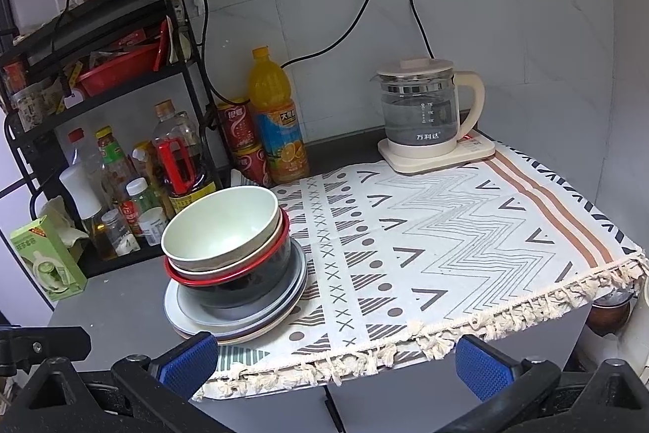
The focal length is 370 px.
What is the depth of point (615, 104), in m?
0.862
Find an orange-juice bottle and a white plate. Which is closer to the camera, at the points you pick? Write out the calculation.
Orange-juice bottle: pixel (268, 83), depth: about 63.3 cm
White plate: pixel (227, 319), depth: about 41.3 cm
Depths: 41.3 < 63.3
Closer to the camera: white plate
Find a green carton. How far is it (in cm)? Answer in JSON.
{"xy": [36, 243], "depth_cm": 51.7}
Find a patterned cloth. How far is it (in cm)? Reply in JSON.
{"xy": [492, 247], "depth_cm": 49.1}
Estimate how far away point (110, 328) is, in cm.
50.8
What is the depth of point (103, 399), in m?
0.074
